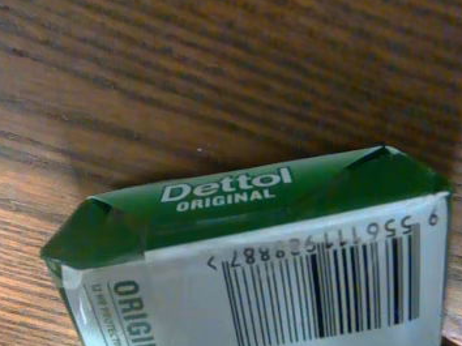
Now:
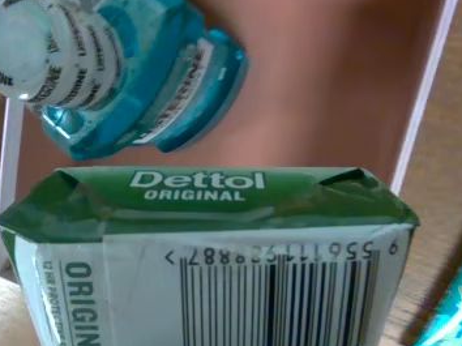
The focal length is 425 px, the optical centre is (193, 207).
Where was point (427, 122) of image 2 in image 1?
out of view
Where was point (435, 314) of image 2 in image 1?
out of view
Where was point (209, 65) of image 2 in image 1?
out of view
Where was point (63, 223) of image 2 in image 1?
on the gripper
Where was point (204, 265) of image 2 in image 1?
moved
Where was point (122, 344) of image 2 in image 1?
moved
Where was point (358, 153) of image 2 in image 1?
out of view
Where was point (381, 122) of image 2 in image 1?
out of view
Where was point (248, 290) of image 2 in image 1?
moved
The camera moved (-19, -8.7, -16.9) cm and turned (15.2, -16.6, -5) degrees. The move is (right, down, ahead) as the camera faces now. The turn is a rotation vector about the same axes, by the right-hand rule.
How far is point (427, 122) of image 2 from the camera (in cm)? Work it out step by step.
In image 1: out of view, so can't triangulate
Depth by eye ≈ 24.3 cm
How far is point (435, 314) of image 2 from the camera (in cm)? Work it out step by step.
In image 1: out of view, so can't triangulate
Depth by eye ≈ 25.1 cm
